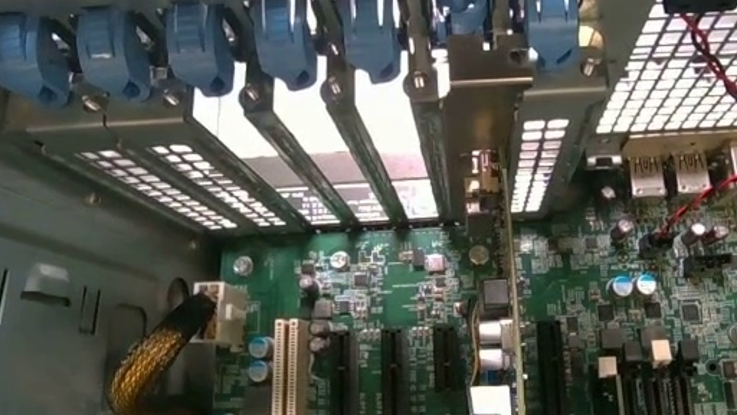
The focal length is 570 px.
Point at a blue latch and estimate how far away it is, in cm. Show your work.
Pixel: (28, 61)
Edges: (30, 16), (30, 97)
Size in the image = 97 - 16 = 81 px
Physical size ≈ 1.8 cm
Depth = focal length × physical size / size in the image = 570 × 1.8 / 81 = 12.7 cm
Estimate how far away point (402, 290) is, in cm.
23.4
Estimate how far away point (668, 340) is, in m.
0.20
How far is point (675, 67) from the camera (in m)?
0.17
